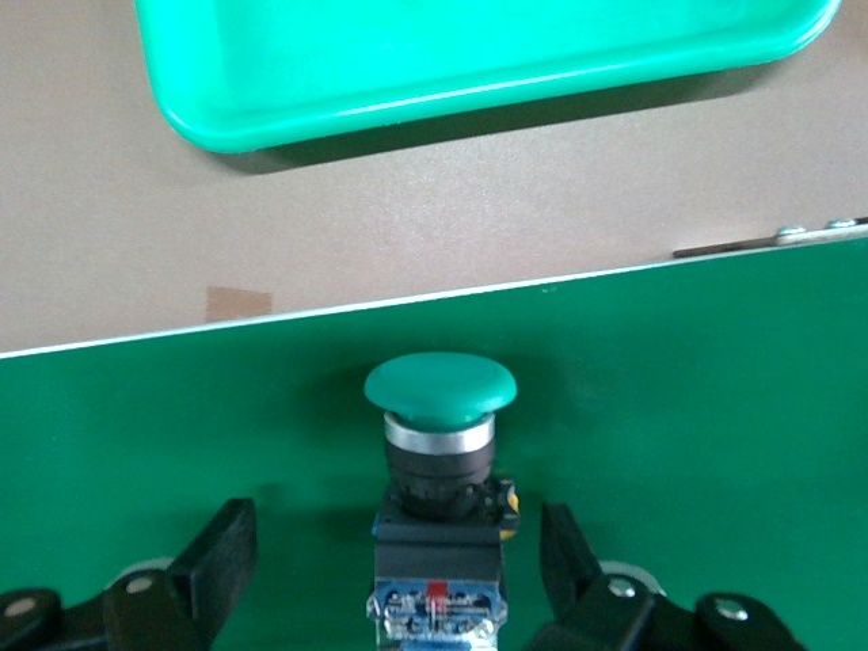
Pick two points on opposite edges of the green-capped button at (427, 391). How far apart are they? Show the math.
Physical size ≈ 3.9 cm
Opposite edges: (365, 391), (516, 391)
Size in the image = 516 − 365 = 151 px
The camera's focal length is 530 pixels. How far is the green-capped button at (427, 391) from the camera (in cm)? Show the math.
Depth = focal length × physical size / size in the image = 530 × 3.9 / 151 = 13.7 cm
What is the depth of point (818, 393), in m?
0.151
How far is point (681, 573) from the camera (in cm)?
15.8
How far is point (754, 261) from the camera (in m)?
0.148
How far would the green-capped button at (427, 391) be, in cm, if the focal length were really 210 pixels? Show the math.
Depth = focal length × physical size / size in the image = 210 × 3.9 / 151 = 5.4 cm
